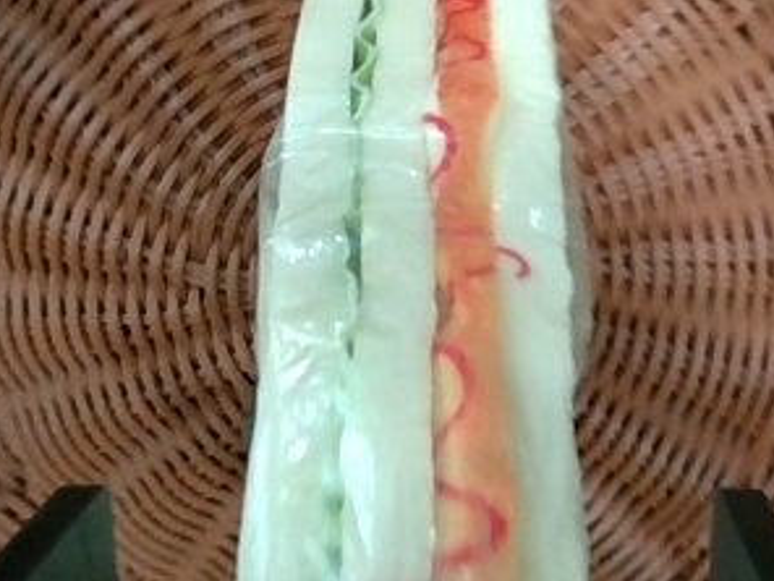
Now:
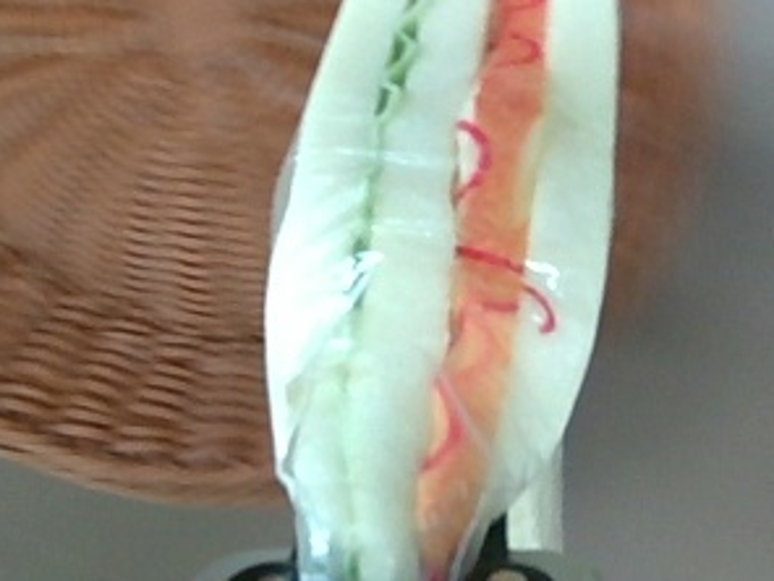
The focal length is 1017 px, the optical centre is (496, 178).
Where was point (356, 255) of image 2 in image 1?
moved
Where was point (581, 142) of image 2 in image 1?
moved
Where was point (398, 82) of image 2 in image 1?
moved
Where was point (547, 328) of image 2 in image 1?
moved
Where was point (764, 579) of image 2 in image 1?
out of view
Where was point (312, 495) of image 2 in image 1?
moved
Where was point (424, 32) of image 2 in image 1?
moved
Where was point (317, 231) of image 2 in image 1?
moved
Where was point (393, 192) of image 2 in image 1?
moved
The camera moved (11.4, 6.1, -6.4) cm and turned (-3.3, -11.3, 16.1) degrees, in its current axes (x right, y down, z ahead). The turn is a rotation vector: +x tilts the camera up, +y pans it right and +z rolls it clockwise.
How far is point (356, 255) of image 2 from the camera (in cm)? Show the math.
Same point in image 1: it moved, so can't triangulate
Depth by eye ≈ 13.4 cm
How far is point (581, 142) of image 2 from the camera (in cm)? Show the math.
Same point in image 1: it moved, so can't triangulate
Depth by eye ≈ 14.6 cm
